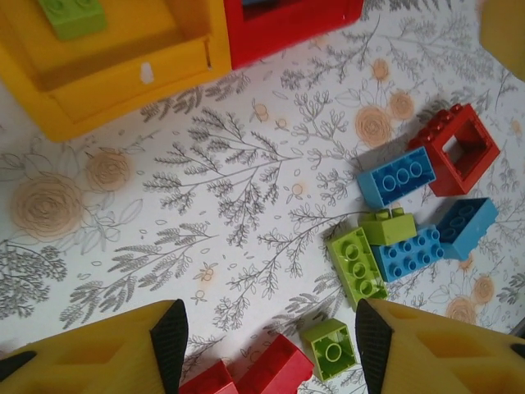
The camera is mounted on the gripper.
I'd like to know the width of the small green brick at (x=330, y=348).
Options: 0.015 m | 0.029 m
0.029 m
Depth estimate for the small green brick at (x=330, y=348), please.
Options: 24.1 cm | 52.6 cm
24.1 cm
